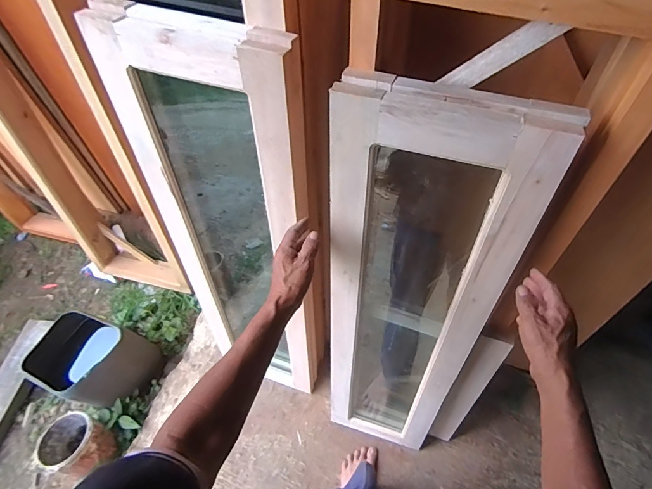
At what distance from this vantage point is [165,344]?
5.431 feet

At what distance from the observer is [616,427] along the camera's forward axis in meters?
1.233

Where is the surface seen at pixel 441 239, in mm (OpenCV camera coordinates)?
(315, -13, 999)

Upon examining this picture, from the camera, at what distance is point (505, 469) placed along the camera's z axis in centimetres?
121.7

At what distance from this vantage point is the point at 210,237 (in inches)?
93.35

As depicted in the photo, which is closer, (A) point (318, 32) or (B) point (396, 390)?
(A) point (318, 32)

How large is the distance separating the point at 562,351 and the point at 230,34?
62.1cm

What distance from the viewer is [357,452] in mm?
1293

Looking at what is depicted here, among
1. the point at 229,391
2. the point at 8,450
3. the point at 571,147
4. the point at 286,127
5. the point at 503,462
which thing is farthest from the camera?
the point at 8,450

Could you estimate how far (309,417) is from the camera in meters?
1.370

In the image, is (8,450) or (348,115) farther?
(8,450)

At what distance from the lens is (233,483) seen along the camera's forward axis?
1.297 m

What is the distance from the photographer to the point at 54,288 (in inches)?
74.21

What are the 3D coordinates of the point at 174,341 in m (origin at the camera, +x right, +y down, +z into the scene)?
(-0.631, 0.409, 1.657)

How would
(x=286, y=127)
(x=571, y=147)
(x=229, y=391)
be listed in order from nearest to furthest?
1. (x=571, y=147)
2. (x=229, y=391)
3. (x=286, y=127)

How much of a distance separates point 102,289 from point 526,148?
1942 mm

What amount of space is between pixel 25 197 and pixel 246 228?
1.133 metres

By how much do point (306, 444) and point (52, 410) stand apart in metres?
1.051

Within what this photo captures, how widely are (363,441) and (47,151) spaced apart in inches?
65.53

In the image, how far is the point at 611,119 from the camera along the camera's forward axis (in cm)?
45.5

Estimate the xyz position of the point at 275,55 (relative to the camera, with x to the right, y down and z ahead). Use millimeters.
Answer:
(-67, -260, 527)

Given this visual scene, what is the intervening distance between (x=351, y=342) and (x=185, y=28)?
71.7cm

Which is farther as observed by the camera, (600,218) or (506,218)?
(600,218)
